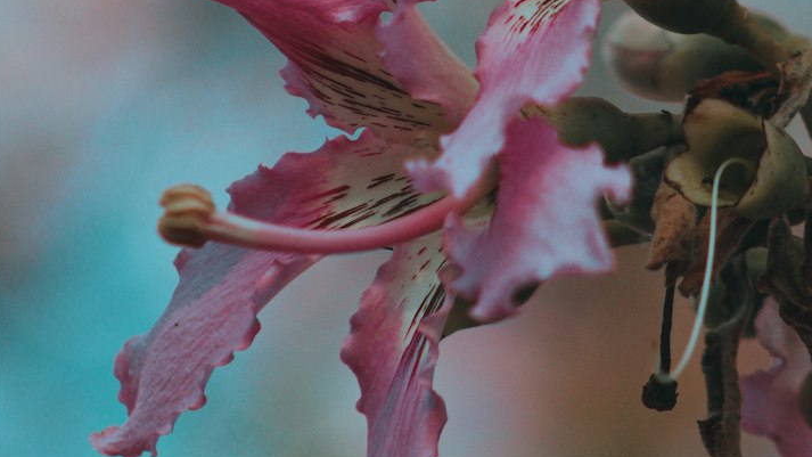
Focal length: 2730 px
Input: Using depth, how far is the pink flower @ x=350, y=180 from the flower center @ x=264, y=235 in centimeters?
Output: Best guess: 5 centimetres.
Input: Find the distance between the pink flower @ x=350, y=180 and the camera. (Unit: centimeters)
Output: Close to 37 centimetres.
